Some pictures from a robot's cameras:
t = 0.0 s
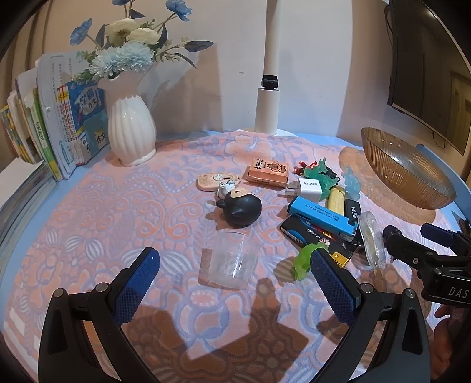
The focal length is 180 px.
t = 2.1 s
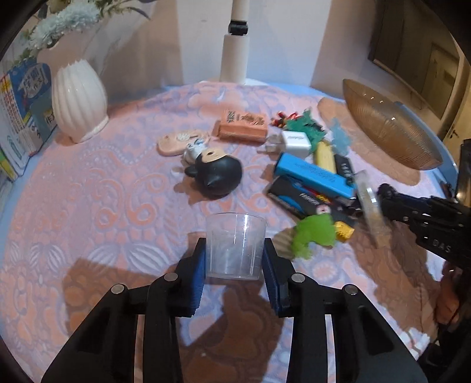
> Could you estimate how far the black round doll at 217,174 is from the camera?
12.9cm.
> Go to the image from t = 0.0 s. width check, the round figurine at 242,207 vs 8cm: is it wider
no
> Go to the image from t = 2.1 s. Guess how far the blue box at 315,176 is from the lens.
Approximately 14.8cm.
